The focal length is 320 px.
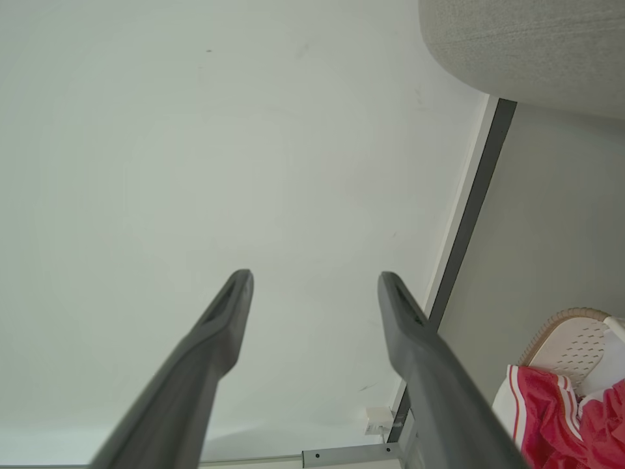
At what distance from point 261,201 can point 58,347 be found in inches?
26.35

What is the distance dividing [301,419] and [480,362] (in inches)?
24.80

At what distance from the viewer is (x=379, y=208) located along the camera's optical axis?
715 mm

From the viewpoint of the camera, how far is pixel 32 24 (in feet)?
1.679

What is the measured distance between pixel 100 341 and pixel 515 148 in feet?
3.519

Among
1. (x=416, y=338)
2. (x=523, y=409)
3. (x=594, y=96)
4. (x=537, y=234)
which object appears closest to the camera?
(x=416, y=338)

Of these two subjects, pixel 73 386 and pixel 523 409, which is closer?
pixel 523 409

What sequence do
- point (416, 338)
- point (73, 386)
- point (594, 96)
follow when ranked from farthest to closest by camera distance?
1. point (73, 386)
2. point (594, 96)
3. point (416, 338)

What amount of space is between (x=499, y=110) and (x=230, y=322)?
729 mm

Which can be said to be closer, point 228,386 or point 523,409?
point 523,409

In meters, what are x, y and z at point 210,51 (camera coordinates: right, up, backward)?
(-0.172, 0.307, -0.558)

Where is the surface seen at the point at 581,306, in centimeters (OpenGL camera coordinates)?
(43.0, -11.4, -47.8)

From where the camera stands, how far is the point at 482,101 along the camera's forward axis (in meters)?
0.634

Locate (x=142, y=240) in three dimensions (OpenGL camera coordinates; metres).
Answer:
(-0.368, -0.012, -0.694)

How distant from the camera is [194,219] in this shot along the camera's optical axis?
0.686 metres

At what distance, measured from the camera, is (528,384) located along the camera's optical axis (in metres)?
0.394

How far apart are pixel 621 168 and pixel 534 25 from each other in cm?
37.6

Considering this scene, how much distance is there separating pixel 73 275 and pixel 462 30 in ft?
2.762

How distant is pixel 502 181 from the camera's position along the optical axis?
0.678 m

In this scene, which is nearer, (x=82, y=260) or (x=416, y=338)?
(x=416, y=338)

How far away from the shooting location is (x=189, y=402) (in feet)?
0.212

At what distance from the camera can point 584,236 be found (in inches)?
19.08

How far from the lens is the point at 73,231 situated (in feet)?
2.192
